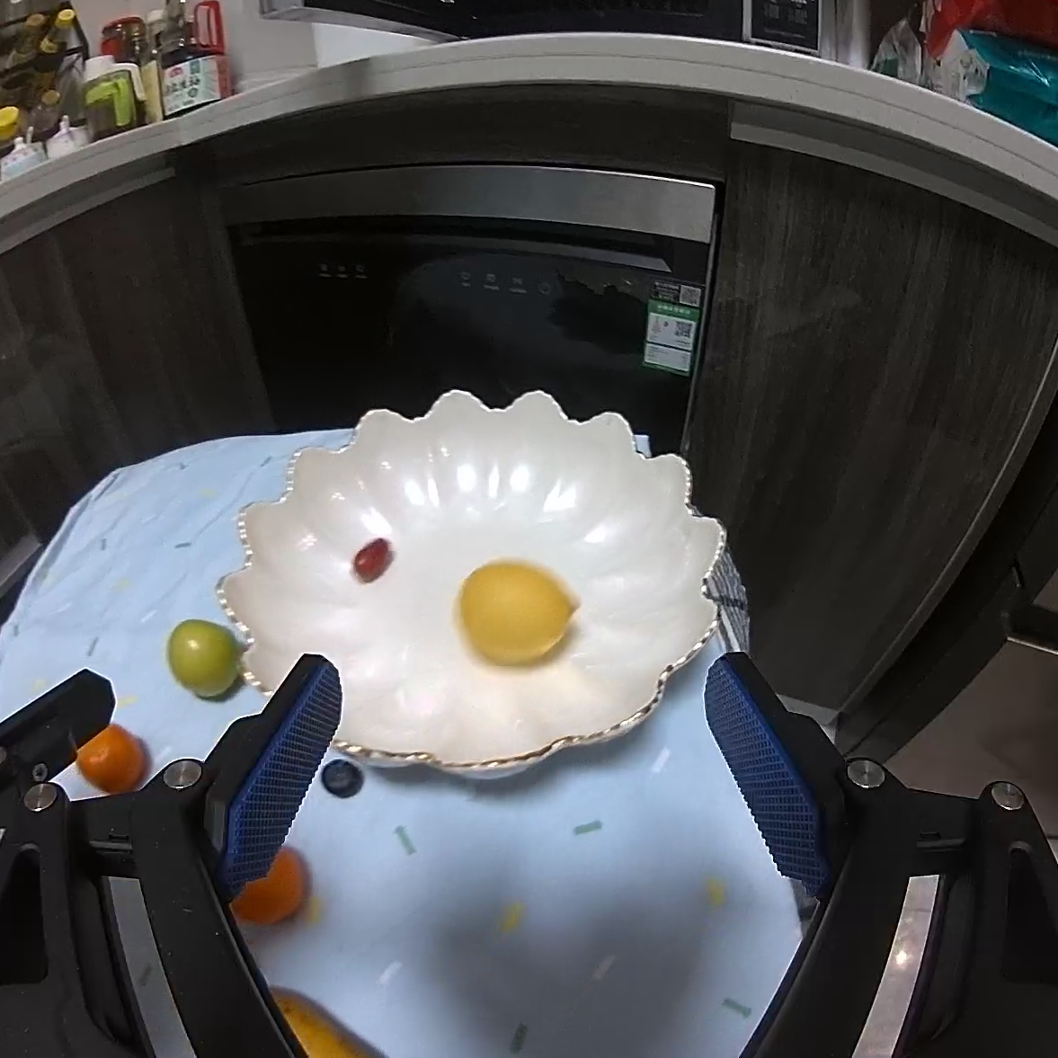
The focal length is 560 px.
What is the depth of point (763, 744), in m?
0.08
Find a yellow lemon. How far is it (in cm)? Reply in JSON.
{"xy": [516, 609], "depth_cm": 28.2}
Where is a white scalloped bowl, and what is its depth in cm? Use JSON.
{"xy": [461, 487], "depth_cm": 40.7}
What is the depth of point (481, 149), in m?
0.41
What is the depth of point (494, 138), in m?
0.40
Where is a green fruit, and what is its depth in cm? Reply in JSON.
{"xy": [201, 650], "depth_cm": 27.7}
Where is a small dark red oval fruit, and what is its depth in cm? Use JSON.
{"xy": [371, 561], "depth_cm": 35.0}
